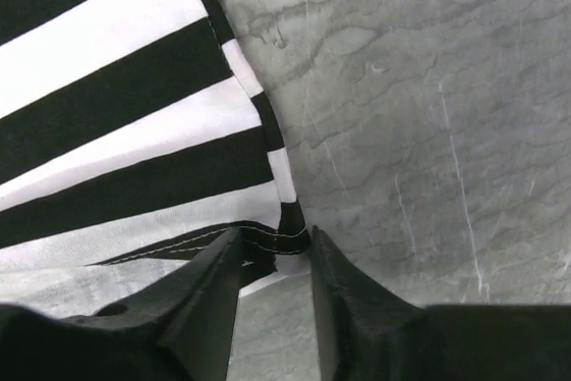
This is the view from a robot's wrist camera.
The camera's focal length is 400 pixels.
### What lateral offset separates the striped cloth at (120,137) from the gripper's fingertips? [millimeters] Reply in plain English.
Measured left/right from the fingertips, the striped cloth at (120,137) sits 53 millimeters to the left.

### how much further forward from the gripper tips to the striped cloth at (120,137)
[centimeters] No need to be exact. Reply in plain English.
Depth-wise, along the approach, the striped cloth at (120,137) lies in front of the fingers by 2 centimeters.

